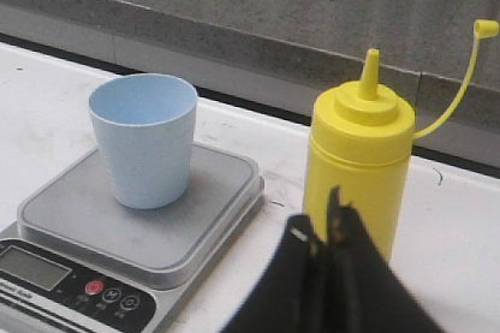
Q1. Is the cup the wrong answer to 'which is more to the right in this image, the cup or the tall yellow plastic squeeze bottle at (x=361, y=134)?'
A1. yes

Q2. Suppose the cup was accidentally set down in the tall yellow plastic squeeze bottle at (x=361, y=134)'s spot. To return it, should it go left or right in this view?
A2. left

